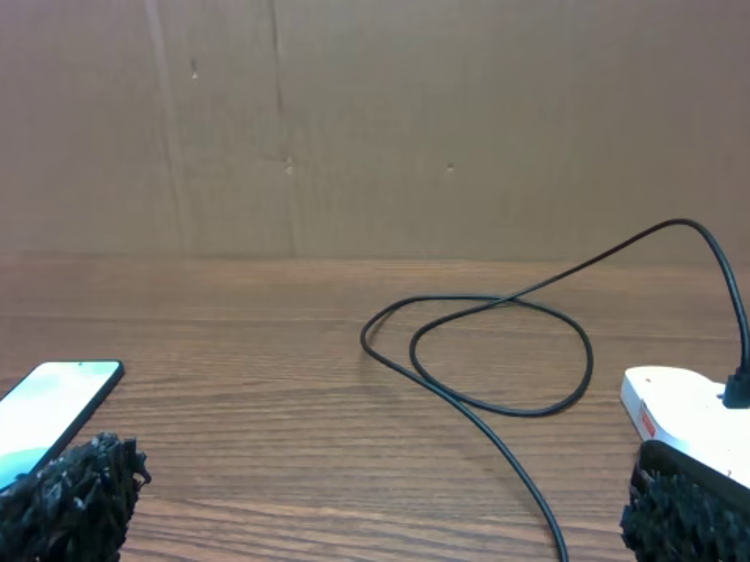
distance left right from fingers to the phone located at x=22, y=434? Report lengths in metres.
left: 0.258
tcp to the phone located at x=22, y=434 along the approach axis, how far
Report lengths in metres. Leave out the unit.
0.202
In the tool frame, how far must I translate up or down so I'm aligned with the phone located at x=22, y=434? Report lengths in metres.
down: 0.175
